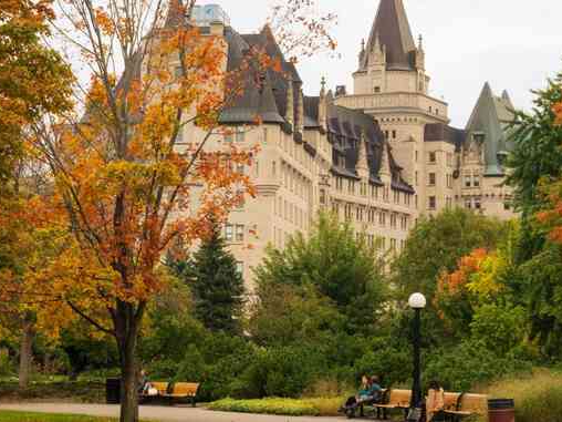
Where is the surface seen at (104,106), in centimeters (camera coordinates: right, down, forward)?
(-380, -224, 2838)

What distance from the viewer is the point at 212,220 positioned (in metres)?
27.5

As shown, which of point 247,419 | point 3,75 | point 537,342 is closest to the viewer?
point 3,75

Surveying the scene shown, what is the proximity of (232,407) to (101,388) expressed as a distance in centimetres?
1042

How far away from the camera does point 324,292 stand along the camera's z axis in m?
65.8

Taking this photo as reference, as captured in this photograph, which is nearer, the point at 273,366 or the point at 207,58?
the point at 207,58

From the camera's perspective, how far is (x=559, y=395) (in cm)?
2904

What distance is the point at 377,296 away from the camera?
6507 centimetres

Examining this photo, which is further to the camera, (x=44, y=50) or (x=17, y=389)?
(x=17, y=389)

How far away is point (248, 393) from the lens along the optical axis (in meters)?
39.0

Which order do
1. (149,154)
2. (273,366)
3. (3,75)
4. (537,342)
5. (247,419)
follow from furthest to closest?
1. (537,342)
2. (273,366)
3. (247,419)
4. (149,154)
5. (3,75)

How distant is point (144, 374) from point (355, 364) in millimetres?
7690

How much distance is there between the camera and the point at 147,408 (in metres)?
37.8

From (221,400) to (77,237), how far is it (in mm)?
11979

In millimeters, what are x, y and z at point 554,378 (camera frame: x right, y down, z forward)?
(6546, 3994, 31498)

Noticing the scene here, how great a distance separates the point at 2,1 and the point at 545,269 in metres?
21.1

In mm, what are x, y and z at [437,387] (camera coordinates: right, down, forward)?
(3583, 4026, 30148)

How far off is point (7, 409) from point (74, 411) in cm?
218

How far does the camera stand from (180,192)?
27.9m

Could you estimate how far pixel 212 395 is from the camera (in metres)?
40.0

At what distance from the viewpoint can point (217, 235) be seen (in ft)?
219

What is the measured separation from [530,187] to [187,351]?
13558mm

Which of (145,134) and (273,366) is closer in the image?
(145,134)
